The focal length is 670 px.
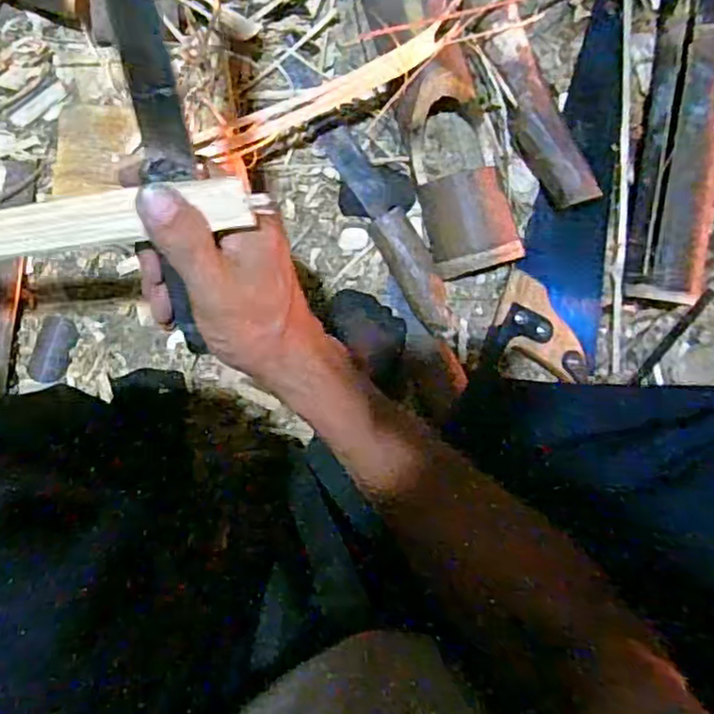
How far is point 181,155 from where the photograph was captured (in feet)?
1.004

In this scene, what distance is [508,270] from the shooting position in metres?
0.688

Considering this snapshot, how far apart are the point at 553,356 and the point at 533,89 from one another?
256 mm

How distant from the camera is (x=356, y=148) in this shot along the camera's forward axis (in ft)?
2.070

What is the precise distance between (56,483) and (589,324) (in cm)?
53.6

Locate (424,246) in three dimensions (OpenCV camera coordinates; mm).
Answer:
(60, -113, 646)

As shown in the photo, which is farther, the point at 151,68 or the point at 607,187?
the point at 607,187

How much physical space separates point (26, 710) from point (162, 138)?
0.491m

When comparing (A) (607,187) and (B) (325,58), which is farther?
(A) (607,187)

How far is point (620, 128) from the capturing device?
2.244ft

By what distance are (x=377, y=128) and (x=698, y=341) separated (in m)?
0.405

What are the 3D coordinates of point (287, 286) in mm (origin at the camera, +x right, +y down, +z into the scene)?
(-38, -39, 338)

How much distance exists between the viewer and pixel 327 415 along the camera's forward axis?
0.361 meters

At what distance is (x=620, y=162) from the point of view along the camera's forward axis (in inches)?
27.19

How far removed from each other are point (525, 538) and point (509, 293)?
229 mm

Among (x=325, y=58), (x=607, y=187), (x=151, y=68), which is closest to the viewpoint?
(x=151, y=68)

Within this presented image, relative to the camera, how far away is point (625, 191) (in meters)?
0.692

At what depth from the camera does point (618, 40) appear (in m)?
0.674

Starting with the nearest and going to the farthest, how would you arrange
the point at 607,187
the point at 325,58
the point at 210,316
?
the point at 210,316 < the point at 325,58 < the point at 607,187

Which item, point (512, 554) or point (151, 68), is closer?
point (151, 68)

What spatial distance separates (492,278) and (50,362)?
1.450ft

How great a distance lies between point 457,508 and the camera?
1.984 ft

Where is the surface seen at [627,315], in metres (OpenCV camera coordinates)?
(0.270, -0.052, 0.725)
